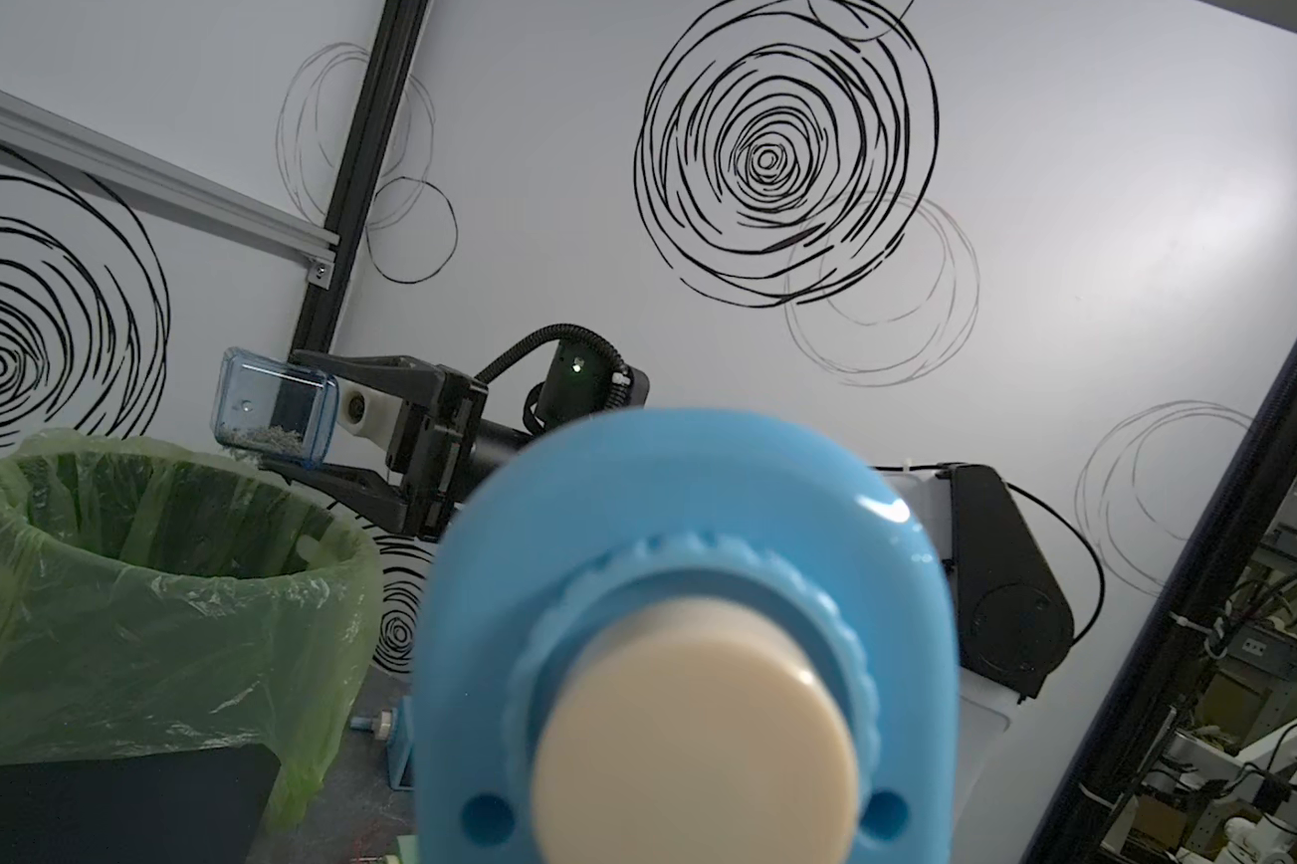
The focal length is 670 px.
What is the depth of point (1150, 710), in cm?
69.1
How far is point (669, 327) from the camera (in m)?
0.758
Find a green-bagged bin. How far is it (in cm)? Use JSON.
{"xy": [110, 597], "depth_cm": 32.4}
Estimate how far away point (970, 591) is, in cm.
39.4
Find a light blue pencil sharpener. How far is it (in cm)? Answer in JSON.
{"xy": [688, 655], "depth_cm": 5.6}
